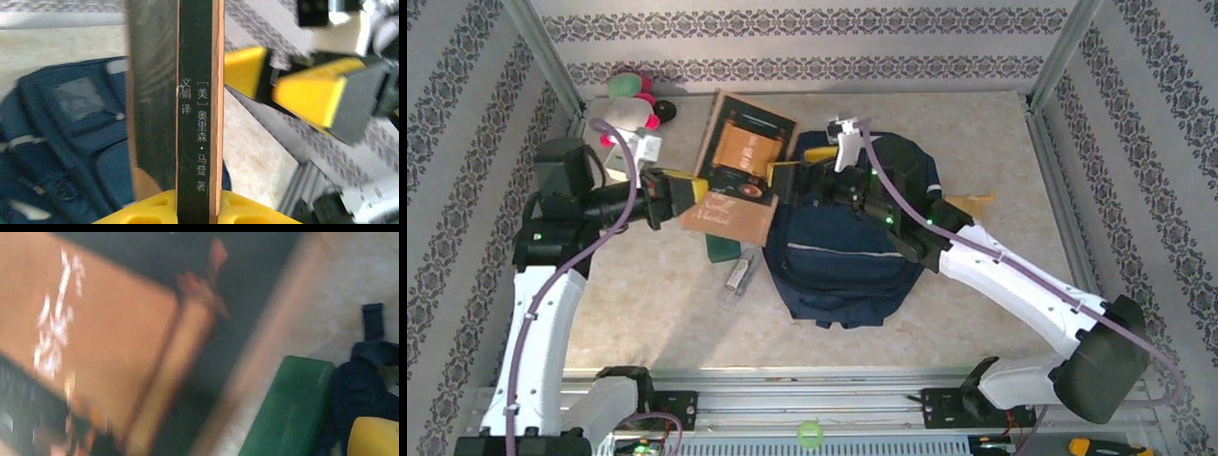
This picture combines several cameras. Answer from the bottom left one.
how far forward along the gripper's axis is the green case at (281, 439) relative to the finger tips 8.8in
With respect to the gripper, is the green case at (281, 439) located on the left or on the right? right
